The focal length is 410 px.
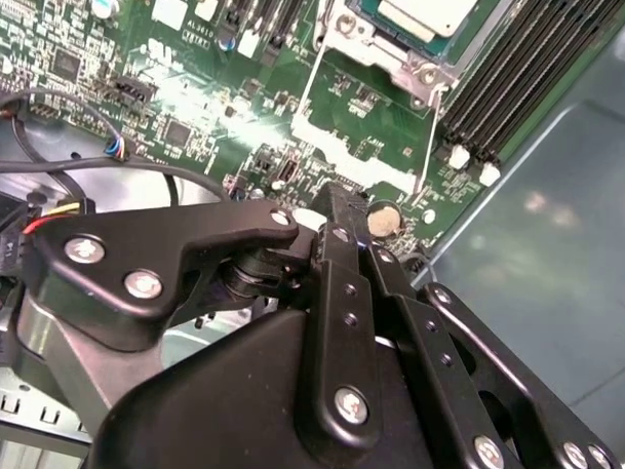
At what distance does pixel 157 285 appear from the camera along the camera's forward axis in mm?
71

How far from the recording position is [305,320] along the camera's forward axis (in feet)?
0.286

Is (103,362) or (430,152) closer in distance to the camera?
(103,362)

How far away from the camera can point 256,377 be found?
0.068m

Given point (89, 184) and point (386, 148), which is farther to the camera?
point (89, 184)

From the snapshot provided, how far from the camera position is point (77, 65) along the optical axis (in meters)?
0.190

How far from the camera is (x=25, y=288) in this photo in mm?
70

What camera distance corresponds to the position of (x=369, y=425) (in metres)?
0.062

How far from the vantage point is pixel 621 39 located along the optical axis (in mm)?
188

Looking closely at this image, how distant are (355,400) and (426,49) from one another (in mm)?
171

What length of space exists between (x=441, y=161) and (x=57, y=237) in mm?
196

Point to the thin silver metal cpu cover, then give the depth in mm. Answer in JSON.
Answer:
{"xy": [388, 51], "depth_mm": 185}

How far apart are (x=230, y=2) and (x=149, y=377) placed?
0.162 m

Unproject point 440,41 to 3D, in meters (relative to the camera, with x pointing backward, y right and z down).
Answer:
(-0.183, 0.058, -0.088)

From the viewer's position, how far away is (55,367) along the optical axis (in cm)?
6.9

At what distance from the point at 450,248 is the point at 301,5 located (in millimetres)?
154

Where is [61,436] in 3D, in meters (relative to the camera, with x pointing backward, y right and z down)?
(-0.214, -0.134, 0.108)

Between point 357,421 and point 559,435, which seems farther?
point 559,435
